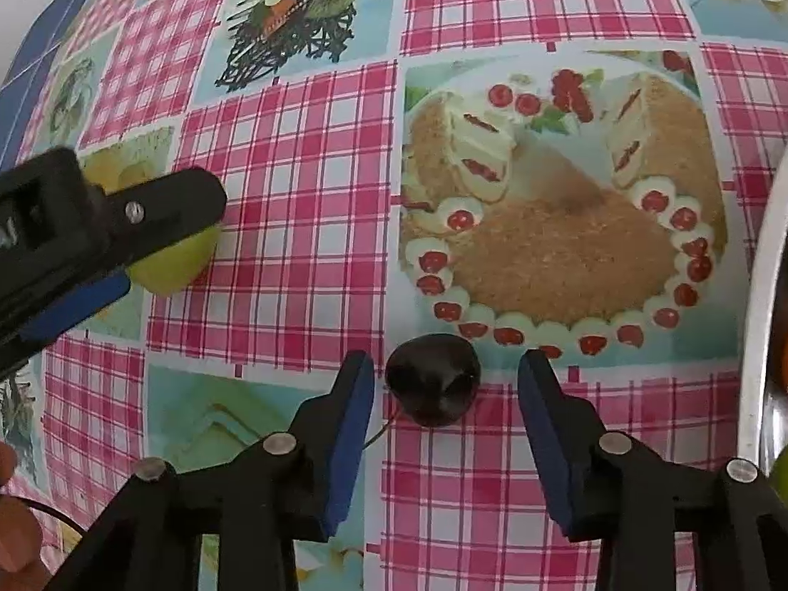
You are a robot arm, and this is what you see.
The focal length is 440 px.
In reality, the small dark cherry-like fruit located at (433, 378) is 27 millimetres wide.
